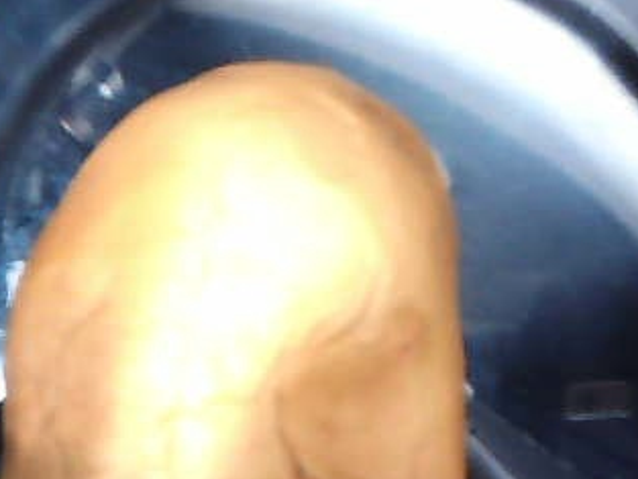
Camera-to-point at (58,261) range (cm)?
Around 9.2 cm
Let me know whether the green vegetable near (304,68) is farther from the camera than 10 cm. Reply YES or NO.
I can't answer that: there isn't a green vegetable in the photo.
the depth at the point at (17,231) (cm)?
Around 17.2 cm
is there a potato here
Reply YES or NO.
YES
